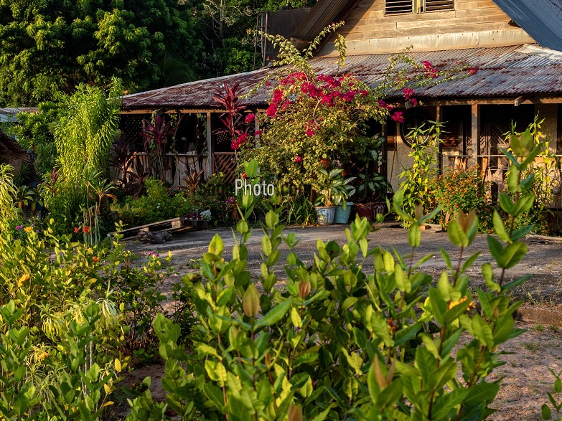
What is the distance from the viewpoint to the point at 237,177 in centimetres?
1526

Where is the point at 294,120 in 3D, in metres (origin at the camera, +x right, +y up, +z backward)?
(0.23, 1.57, -14.04)

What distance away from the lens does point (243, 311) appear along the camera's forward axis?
207cm

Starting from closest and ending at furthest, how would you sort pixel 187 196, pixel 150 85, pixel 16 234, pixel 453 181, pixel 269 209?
pixel 269 209
pixel 16 234
pixel 453 181
pixel 187 196
pixel 150 85

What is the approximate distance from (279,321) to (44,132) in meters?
20.5

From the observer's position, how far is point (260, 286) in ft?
22.9

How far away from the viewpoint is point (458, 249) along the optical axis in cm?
1070

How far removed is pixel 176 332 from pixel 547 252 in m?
9.44

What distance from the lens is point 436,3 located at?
1585 cm

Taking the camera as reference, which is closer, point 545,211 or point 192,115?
point 545,211

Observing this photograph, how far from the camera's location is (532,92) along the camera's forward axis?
12.0 meters

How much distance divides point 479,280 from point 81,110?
8634 mm

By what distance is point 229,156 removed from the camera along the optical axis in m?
16.4

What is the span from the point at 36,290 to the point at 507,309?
4.63 metres

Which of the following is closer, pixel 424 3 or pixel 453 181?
pixel 453 181

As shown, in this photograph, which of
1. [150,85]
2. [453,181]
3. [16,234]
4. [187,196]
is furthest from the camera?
[150,85]

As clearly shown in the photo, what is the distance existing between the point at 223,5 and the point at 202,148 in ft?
57.8

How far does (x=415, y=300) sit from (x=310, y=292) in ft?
1.00

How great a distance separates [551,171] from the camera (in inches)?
512

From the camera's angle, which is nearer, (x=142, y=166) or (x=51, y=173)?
(x=51, y=173)

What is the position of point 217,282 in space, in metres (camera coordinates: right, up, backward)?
(-0.18, -0.20, -2.24)

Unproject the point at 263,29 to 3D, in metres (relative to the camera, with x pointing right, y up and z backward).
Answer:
(-0.63, 6.34, -28.20)

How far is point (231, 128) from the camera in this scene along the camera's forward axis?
15005 mm
